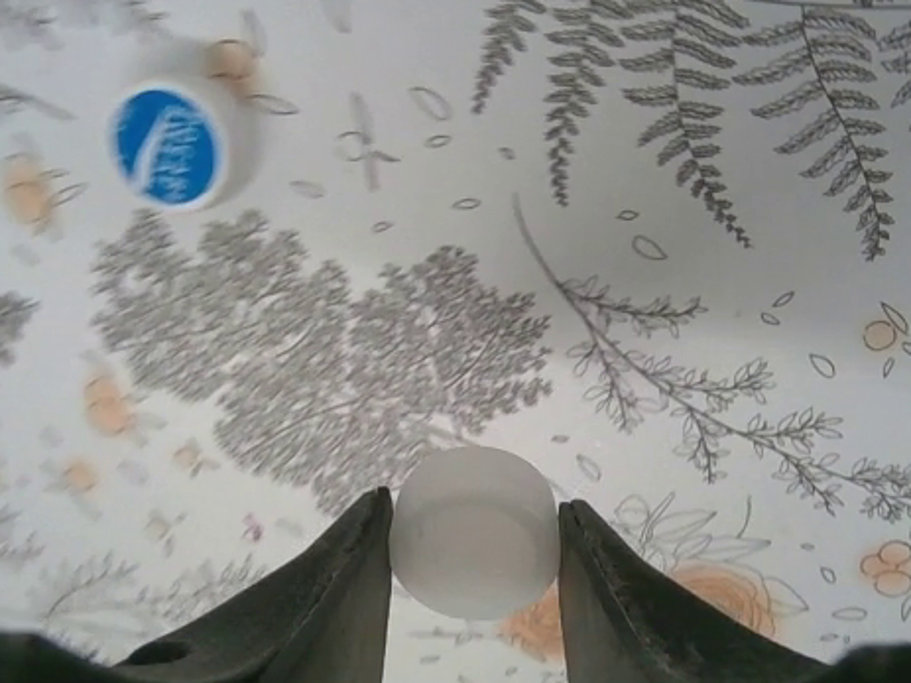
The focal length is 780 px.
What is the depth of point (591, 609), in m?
0.101
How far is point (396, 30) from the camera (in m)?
0.168
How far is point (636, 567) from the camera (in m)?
0.104
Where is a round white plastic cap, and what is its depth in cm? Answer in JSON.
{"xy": [475, 548], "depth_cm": 14.0}
